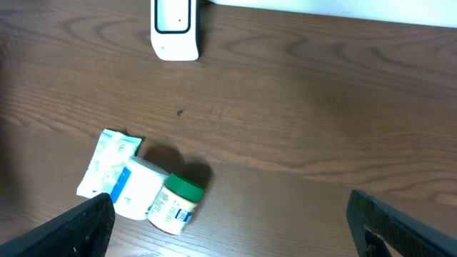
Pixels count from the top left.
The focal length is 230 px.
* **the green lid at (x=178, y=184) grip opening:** 28 millimeters.
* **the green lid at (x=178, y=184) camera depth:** 377 millimeters.
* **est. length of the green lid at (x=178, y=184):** 65 millimeters.
